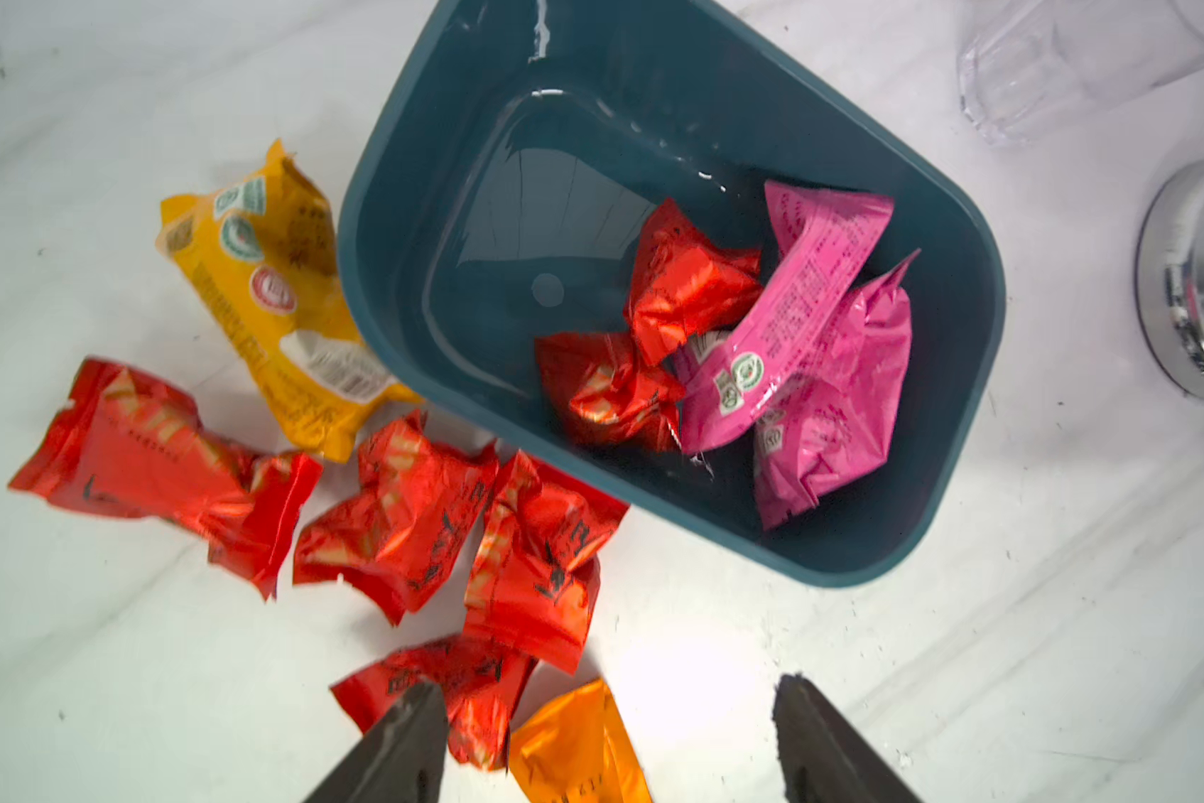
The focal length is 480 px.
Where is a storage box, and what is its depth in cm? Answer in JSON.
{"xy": [370, 222], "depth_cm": 15.6}
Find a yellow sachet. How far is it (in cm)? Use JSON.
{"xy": [268, 295], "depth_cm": 15.4}
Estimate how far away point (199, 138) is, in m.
0.192
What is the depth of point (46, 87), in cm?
18.1
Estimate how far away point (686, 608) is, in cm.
24.2
